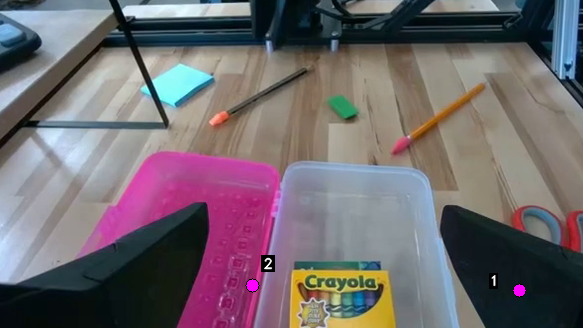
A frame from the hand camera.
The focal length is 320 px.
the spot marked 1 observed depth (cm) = 7.3
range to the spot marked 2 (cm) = 26.0
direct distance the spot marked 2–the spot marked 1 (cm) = 21.6
